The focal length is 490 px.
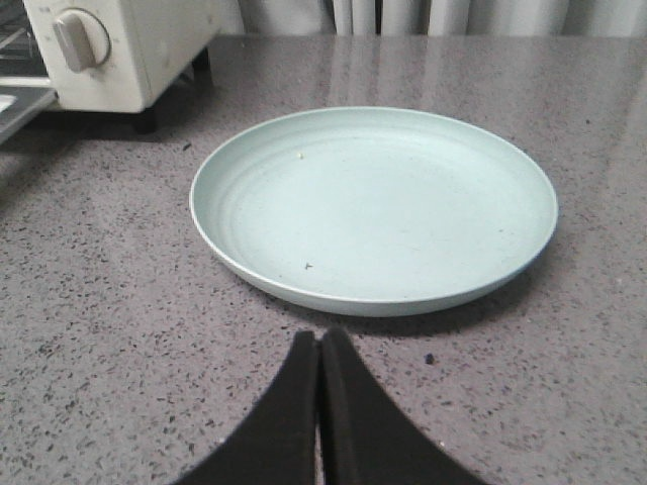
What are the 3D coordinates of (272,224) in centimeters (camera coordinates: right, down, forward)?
(-3.2, -0.4, 28.8)

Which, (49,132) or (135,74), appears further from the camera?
(49,132)

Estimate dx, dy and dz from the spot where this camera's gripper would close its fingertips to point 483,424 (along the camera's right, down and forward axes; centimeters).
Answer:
(5.8, 4.1, 7.1)

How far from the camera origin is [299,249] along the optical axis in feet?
0.885

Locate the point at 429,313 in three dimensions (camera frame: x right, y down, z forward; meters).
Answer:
(0.048, 0.039, 0.234)

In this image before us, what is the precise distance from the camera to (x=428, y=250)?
26.7 centimetres

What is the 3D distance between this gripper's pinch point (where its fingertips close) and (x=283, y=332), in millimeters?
111

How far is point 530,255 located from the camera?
227 millimetres

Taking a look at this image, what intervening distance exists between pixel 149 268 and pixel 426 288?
0.475 feet

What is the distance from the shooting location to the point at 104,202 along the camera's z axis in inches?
12.43

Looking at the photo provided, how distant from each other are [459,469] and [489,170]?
27.6cm

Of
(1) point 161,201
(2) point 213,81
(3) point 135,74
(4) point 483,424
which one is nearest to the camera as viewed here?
(4) point 483,424

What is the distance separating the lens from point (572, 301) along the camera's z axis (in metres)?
0.240

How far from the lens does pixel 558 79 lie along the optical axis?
47.6cm

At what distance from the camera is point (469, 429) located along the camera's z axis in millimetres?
187

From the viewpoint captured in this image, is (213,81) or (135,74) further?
(213,81)

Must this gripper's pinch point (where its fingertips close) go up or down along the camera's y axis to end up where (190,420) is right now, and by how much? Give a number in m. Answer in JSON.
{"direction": "down", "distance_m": 0.041}

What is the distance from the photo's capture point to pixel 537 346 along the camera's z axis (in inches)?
8.60

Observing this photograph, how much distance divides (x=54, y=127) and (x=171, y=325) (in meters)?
0.260

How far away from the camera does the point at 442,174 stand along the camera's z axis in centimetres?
32.8

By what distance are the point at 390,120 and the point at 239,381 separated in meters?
0.224

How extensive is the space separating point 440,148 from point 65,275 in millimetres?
243

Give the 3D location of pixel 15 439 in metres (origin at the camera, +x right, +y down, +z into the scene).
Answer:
(-0.117, 0.078, 0.187)

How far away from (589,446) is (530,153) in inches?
9.03

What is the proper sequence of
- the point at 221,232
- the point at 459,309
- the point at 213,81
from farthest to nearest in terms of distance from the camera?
the point at 213,81
the point at 221,232
the point at 459,309

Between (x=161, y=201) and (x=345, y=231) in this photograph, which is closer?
(x=345, y=231)

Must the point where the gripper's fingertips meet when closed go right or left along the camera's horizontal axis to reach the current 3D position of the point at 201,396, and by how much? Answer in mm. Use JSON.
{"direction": "left", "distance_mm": 51}
